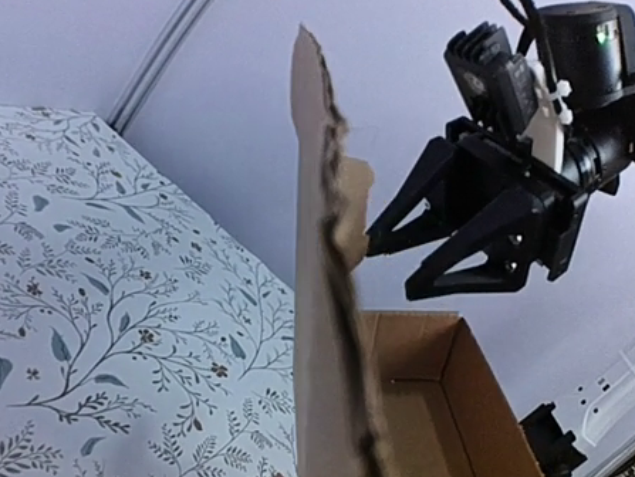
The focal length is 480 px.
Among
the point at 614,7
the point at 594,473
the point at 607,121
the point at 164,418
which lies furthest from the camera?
the point at 594,473

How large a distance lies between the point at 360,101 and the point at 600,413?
51.4cm

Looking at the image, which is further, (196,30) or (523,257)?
(196,30)

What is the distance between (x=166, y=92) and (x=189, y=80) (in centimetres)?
4.7

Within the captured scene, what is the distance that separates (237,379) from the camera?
43.4 centimetres

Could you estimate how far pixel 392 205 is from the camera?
262 mm

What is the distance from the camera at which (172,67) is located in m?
0.750

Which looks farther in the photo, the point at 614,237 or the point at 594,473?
the point at 594,473

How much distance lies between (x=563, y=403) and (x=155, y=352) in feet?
1.410

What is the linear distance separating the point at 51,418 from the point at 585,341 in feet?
2.286

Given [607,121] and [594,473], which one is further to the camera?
[594,473]

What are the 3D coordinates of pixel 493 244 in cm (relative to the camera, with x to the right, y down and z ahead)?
(9.3, 0.3, 24.5)

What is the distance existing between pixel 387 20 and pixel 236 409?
1.833ft

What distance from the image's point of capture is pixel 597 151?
26.8cm

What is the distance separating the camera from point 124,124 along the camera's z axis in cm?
77.2

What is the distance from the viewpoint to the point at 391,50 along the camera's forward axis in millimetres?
659

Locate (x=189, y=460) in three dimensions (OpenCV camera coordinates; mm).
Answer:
(-93, 160, 317)

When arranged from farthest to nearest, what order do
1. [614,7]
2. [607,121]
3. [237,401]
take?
[237,401], [607,121], [614,7]

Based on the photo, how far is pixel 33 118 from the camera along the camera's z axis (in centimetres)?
55.7

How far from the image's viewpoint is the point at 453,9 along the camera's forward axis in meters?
0.627

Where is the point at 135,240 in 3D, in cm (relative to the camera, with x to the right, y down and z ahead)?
(-20.0, 0.1, 50.7)

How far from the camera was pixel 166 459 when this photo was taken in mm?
304

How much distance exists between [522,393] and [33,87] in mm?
846
